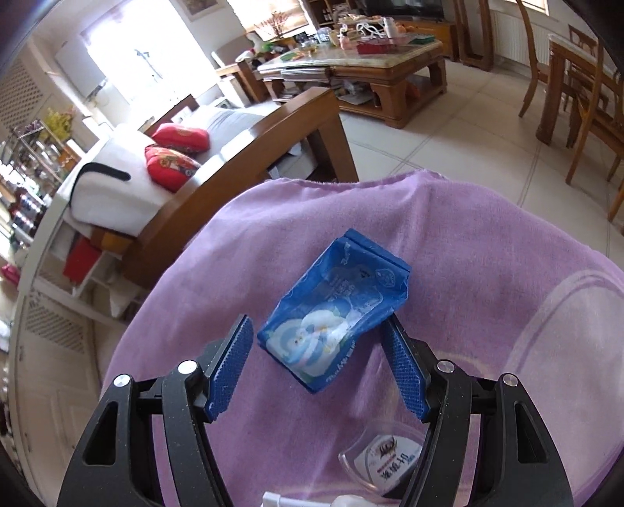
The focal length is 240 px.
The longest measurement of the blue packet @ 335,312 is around 0.077 m.
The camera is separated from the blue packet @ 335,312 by 0.115 m.
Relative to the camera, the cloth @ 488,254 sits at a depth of 0.109 m.
